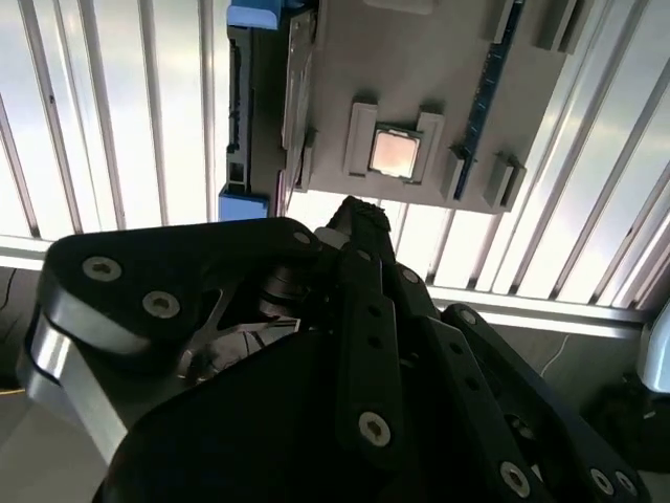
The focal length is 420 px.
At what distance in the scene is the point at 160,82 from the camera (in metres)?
0.301

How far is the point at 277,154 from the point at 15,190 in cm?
30.9

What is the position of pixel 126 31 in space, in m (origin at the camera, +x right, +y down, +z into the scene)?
(-0.143, -0.150, 0.283)

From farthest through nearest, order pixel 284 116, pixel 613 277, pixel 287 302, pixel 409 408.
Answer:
pixel 613 277, pixel 284 116, pixel 287 302, pixel 409 408

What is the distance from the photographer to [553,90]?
0.946 feet

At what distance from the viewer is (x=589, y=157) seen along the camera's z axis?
0.320m

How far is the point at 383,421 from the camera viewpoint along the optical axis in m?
0.067

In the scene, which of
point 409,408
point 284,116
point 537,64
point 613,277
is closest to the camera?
point 409,408

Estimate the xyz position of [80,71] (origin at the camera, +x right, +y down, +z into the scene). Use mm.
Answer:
(-184, -129, 298)

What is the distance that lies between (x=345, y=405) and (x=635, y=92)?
0.342 meters

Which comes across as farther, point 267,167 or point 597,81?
point 597,81

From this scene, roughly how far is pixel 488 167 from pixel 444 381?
0.880 feet

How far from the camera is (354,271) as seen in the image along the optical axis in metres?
0.110

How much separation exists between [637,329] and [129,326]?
0.484 m

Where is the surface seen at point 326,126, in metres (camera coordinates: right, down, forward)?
(-0.005, -0.090, 0.303)

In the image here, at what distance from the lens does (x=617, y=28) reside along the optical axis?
0.274m

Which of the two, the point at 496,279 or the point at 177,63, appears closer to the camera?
the point at 177,63

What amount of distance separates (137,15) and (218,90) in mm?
69

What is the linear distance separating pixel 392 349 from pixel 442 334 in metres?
0.018

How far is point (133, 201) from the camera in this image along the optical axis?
353 millimetres

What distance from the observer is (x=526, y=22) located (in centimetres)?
26.4

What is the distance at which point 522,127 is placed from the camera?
0.988 feet

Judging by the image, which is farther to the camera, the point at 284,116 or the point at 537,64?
the point at 537,64
